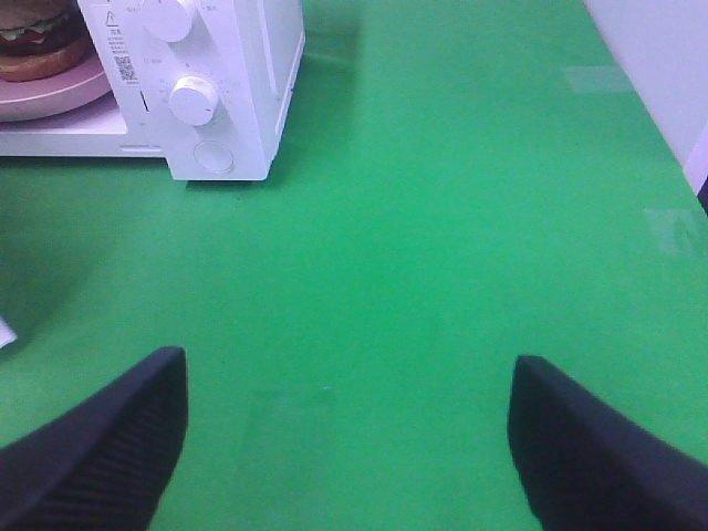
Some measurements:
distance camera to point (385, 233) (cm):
49.6
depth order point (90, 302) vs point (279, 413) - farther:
point (90, 302)
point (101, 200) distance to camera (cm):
53.9
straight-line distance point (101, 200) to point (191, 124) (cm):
14.5
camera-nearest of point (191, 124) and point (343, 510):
point (343, 510)
